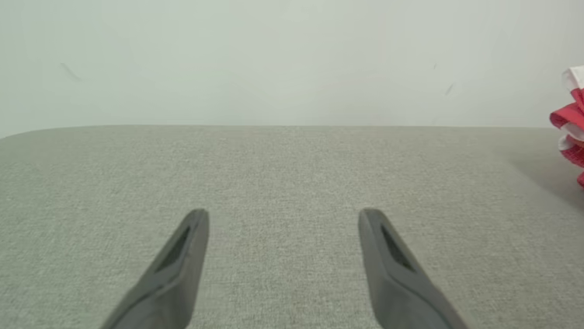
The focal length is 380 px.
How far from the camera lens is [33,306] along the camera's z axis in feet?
0.597

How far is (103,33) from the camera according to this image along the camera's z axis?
484mm

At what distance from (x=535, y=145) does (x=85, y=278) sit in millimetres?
411

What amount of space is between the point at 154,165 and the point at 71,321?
15.0 cm

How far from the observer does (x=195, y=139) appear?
0.355m

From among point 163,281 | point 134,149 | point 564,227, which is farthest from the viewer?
point 134,149

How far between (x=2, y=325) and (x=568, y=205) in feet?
1.175

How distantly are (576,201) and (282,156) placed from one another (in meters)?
0.224

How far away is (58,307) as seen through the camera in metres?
0.181

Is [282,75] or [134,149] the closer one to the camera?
[134,149]

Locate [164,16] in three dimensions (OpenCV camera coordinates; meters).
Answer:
(-0.164, -0.189, 0.483)

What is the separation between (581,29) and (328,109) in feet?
1.221

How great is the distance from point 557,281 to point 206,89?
0.451 meters

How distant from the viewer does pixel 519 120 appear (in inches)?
23.72

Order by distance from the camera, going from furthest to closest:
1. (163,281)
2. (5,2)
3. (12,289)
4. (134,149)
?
(5,2)
(134,149)
(12,289)
(163,281)

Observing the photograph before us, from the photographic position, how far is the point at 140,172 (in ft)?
0.962

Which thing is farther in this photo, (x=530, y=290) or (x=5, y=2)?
(x=5, y=2)

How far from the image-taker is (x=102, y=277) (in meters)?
0.199

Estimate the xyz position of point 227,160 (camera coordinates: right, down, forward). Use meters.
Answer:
(-0.055, -0.003, 0.314)

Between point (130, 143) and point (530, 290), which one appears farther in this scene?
point (130, 143)

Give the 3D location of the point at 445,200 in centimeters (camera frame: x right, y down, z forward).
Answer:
(10.8, 2.5, 27.1)

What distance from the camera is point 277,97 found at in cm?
54.5

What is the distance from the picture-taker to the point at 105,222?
23.8cm
